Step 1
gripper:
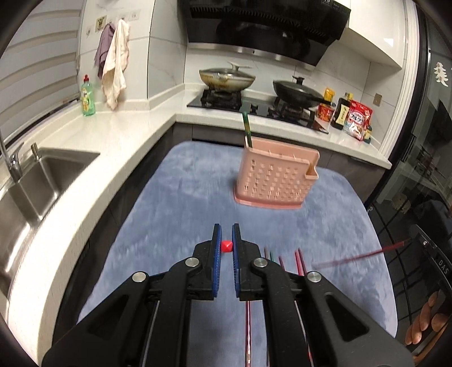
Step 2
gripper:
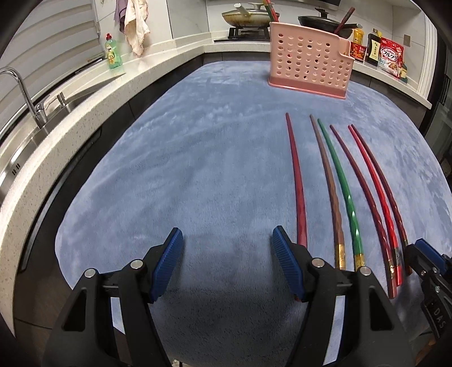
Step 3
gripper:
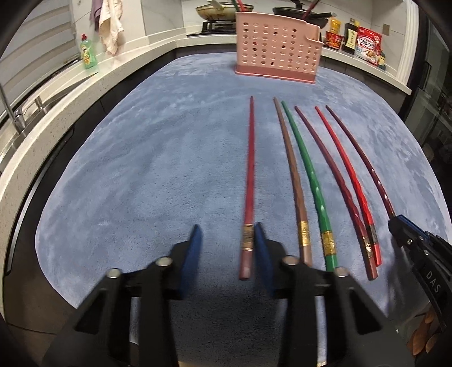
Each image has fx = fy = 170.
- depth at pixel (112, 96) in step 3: 32.0 centimeters
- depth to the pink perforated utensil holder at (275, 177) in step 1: 36.9 centimeters
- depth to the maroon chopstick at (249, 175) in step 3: 15.4 centimeters
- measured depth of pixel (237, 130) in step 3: 19.2 centimeters
